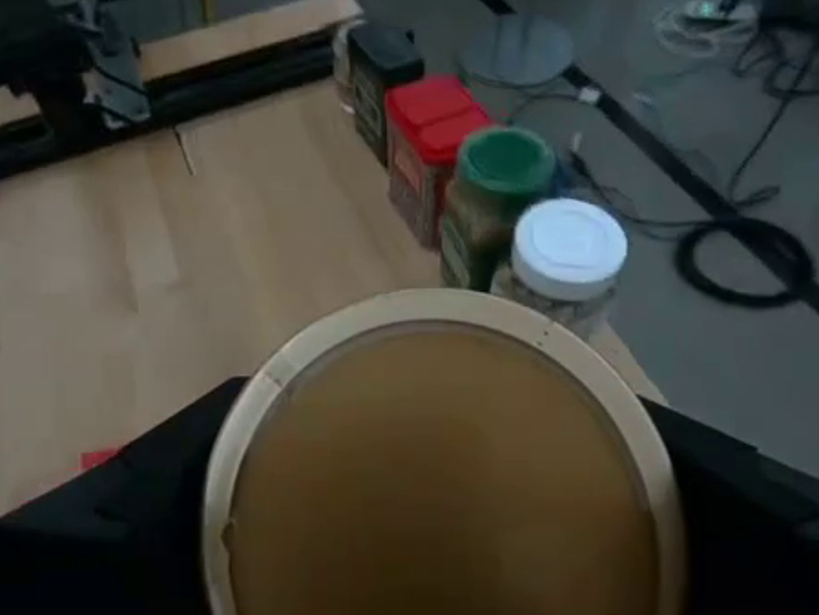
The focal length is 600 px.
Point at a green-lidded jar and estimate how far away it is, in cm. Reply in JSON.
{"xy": [498, 183], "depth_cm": 26.7}
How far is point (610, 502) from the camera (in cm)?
7.4
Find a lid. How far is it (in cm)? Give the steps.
Position in the image: (568, 256)
Edges: (515, 239), (623, 261)
Size in the image = √((623 − 515)² + (261 − 239)²) = 110 px
Actual size ≈ 4.3 cm
Distance from the camera = focal length × actual size / size in the image = 600 × 4.3 / 110 = 23.5 cm
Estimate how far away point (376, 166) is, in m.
0.429
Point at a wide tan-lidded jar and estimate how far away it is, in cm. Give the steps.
Position in the image: (442, 484)
Edges: (212, 458), (666, 458)
Size in the image = 666 − 212 = 454 px
Actual size ≈ 5.9 cm
Distance from the camera = focal length × actual size / size in the image = 600 × 5.9 / 454 = 7.8 cm
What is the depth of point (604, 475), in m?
0.075
